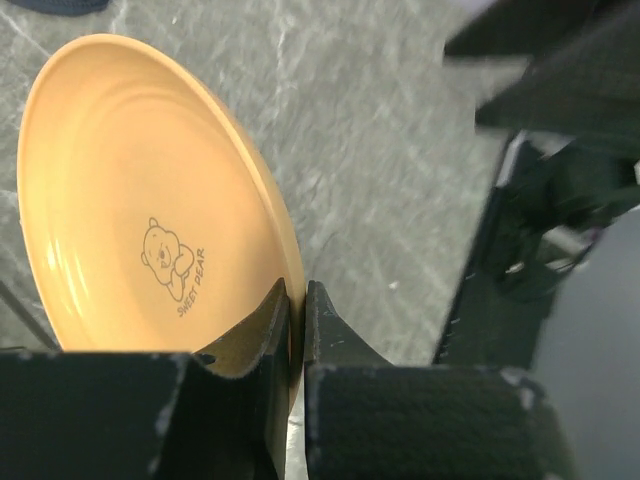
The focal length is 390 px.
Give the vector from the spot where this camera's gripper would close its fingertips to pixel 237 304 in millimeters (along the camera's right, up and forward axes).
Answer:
(-30, -9, 22)

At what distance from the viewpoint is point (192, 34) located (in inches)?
17.59

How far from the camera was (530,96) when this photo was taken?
153 mm

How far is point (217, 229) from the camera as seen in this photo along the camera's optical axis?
0.171 meters

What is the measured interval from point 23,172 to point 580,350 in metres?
0.605

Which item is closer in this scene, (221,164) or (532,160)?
(221,164)

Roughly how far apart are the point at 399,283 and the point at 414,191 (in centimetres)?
11.6

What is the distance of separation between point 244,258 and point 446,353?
1.150 ft

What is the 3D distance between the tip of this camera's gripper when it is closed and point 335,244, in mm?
290

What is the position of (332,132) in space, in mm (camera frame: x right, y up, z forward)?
(17, 131, 467)

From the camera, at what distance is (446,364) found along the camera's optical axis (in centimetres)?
43.2

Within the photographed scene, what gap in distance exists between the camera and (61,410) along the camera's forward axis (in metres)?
0.031

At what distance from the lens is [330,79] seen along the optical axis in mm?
482

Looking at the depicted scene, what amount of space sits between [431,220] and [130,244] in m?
0.360

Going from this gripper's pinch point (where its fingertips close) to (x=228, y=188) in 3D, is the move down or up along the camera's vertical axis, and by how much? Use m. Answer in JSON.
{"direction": "up", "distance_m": 0.040}

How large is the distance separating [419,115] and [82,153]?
411mm

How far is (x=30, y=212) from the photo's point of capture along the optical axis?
0.218m

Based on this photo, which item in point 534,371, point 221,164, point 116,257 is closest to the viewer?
point 221,164

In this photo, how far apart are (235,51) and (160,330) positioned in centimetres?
36.7

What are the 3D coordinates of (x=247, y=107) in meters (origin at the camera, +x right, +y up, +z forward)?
(-0.081, 0.154, 0.445)

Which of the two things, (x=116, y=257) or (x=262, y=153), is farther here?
(x=262, y=153)

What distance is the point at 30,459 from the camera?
0.029 metres

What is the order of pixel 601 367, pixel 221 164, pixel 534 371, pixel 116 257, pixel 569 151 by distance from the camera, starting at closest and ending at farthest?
pixel 221 164 < pixel 116 257 < pixel 569 151 < pixel 534 371 < pixel 601 367

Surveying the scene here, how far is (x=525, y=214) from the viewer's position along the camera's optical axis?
47.9cm

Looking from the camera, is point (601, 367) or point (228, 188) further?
point (601, 367)

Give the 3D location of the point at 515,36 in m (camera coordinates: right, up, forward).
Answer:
(0.114, 0.119, 0.224)

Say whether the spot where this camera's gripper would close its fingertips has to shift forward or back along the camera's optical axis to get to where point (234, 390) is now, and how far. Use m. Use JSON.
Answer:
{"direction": "back", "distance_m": 0.103}
